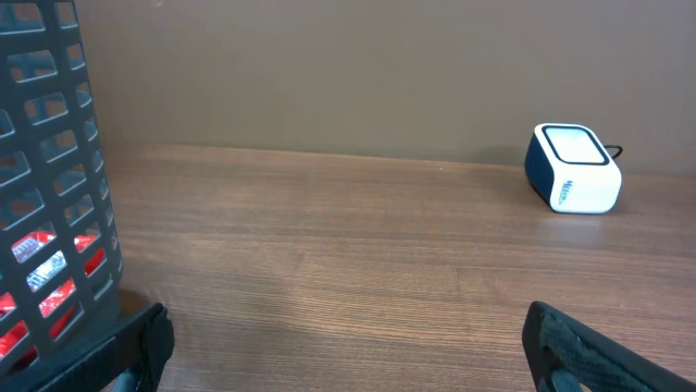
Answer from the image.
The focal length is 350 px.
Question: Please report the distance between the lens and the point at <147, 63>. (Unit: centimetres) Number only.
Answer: 59.5

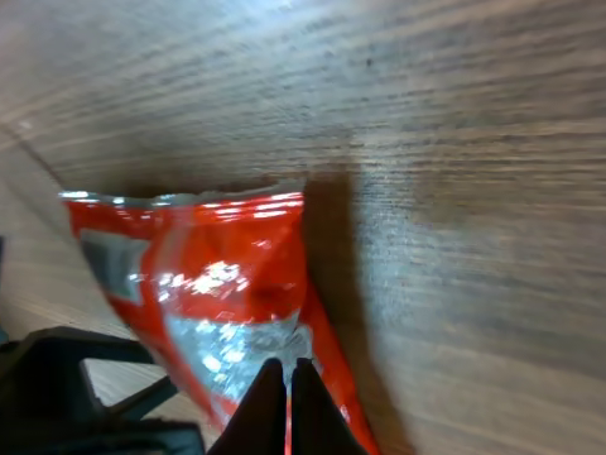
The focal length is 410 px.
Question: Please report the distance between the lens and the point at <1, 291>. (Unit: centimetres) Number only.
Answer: 39.4

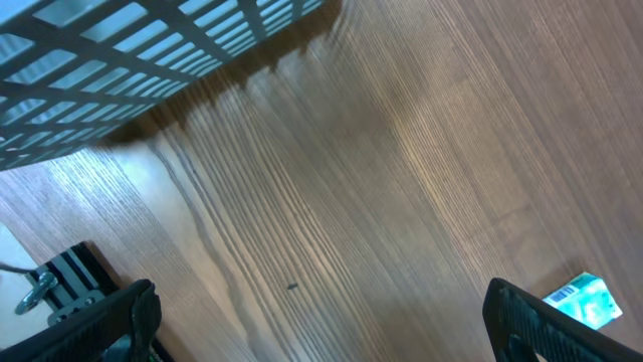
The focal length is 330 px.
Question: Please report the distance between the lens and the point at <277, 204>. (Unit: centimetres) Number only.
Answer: 36.1

